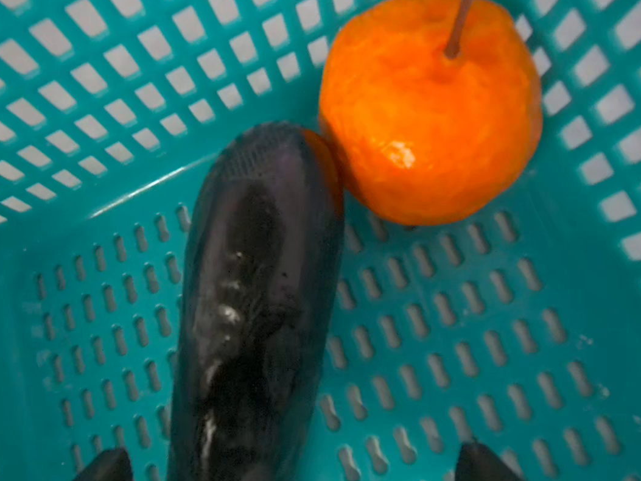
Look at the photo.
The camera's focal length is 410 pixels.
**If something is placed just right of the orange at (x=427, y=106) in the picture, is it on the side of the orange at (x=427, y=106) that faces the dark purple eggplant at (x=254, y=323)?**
no

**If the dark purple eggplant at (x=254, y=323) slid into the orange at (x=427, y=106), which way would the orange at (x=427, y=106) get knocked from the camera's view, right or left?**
right

